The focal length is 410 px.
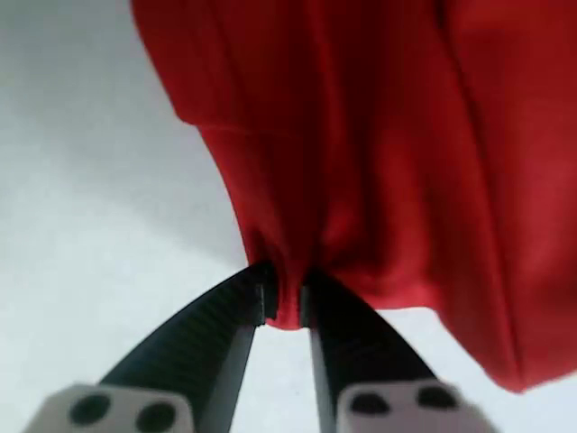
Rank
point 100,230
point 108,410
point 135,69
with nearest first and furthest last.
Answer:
point 108,410
point 135,69
point 100,230

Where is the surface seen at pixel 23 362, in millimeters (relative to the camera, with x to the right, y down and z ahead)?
(-104, 55, 154)

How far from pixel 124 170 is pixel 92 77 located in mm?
25

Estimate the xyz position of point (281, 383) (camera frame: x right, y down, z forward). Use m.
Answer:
(-0.005, 0.059, 0.143)

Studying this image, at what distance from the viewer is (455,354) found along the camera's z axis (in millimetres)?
132

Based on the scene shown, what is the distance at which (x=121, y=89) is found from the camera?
0.332 ft

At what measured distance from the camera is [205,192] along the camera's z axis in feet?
0.370

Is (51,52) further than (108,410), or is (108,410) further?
(51,52)

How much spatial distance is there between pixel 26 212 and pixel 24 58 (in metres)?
0.045

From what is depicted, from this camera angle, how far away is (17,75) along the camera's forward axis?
0.102 metres

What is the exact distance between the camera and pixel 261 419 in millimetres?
153

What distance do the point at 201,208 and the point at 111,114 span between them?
33mm

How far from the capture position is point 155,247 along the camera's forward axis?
4.81 inches

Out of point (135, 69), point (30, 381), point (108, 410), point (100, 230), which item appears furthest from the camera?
point (30, 381)

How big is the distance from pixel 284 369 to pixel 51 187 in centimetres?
9.3

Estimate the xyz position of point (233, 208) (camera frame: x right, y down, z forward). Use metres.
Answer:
(-0.018, -0.002, 0.114)

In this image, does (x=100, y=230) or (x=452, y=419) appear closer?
(x=452, y=419)

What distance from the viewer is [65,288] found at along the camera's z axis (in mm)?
134

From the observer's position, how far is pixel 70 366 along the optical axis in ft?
0.498

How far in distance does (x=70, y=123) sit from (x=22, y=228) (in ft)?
0.136

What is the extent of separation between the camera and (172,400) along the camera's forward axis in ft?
0.241

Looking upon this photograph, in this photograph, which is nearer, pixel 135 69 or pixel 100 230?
pixel 135 69
